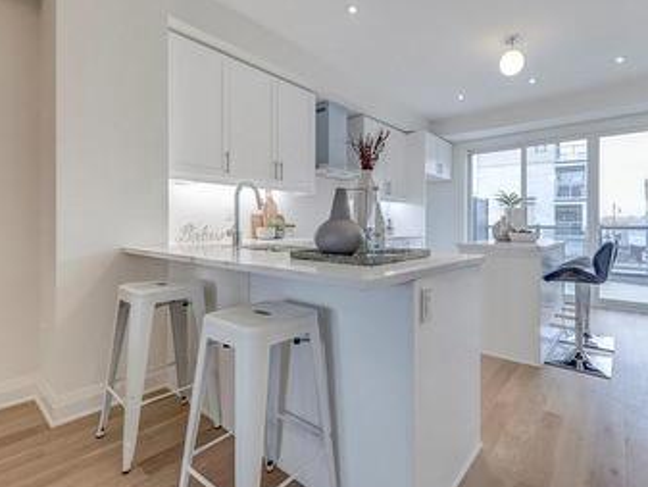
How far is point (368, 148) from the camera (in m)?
1.50
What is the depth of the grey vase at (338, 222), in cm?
139.0
